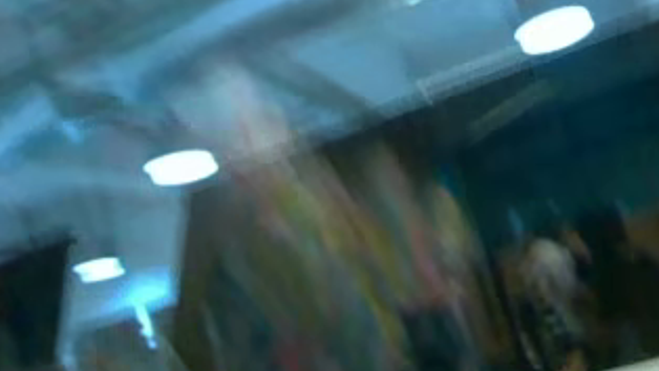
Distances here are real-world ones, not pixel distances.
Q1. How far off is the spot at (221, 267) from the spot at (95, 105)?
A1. Around 0.44 m.

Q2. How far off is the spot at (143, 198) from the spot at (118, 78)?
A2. Around 0.26 m.

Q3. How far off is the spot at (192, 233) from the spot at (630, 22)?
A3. Around 0.96 m.

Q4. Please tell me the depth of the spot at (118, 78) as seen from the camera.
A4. Around 1.52 m.

